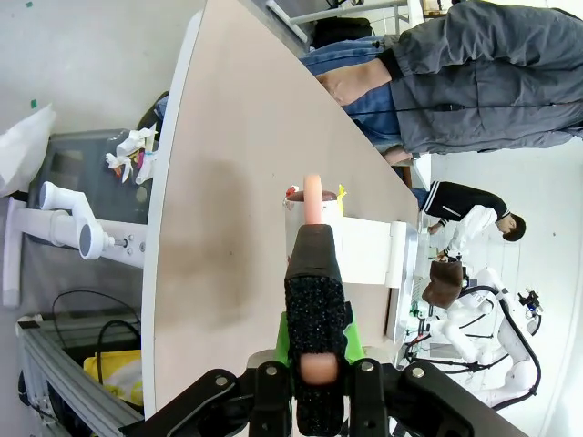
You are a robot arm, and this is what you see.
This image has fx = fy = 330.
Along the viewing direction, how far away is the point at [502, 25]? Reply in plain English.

Close to 45.8 cm.

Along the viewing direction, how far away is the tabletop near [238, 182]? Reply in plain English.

Close to 28.4 cm.

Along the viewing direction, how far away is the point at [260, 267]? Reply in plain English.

Close to 32.3 cm.

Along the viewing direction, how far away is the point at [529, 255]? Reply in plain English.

Close to 297.0 cm.

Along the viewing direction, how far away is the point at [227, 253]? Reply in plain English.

Close to 27.7 cm.

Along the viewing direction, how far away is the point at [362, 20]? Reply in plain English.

Close to 208.4 cm.

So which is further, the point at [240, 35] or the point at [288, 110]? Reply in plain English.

The point at [288, 110].

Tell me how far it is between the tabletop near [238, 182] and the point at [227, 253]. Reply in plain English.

About 6.2 cm, straight-line.

